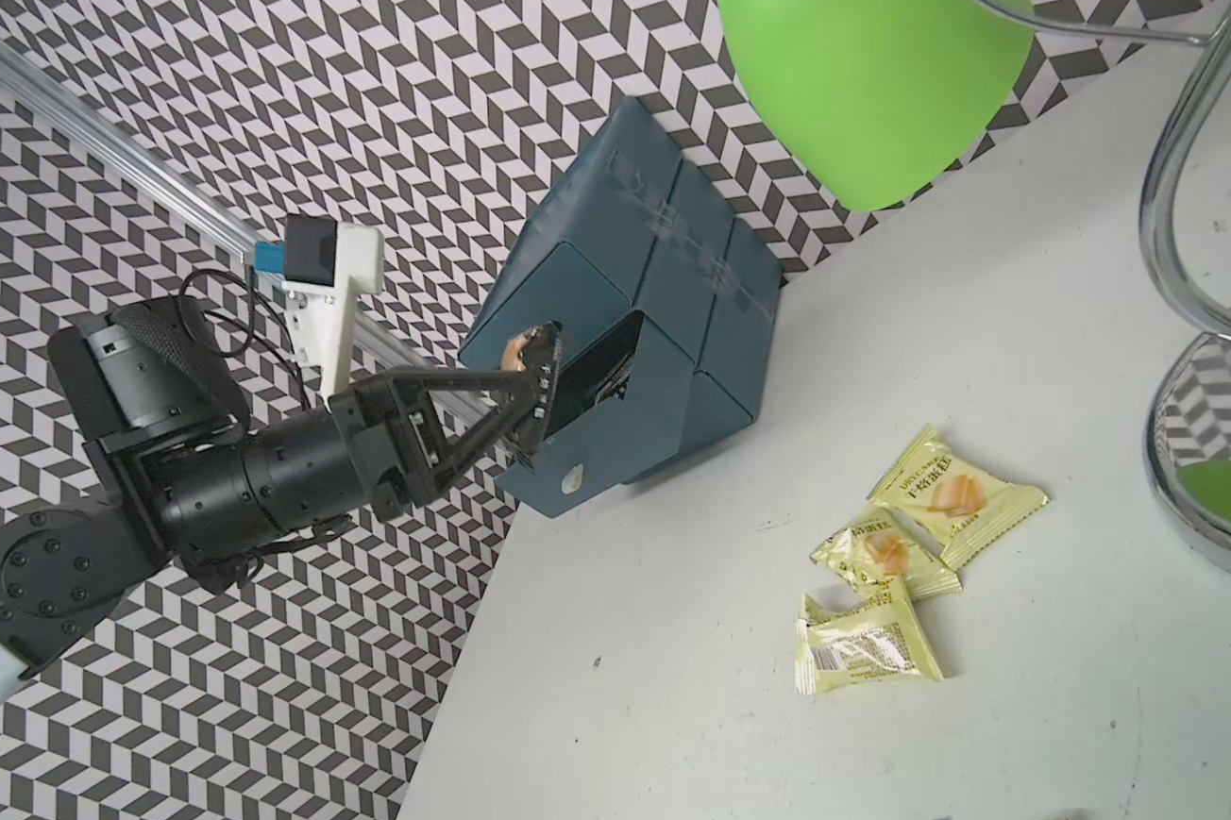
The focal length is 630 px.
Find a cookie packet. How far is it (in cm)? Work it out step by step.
Location: (963, 505)
Opposite edges: (903, 452), (1001, 534)
Apparent size = √((1001 - 903)² + (534 - 452)²) = 128 px
Real size ≈ 6.8 cm
Distance = focal length · real size / apparent size = 630 · 6.8 / 128 = 33.5 cm
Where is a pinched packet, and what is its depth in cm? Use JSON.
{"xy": [868, 552], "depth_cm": 35.1}
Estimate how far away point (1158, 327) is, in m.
0.313
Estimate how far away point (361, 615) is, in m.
0.876
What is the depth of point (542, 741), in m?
0.547
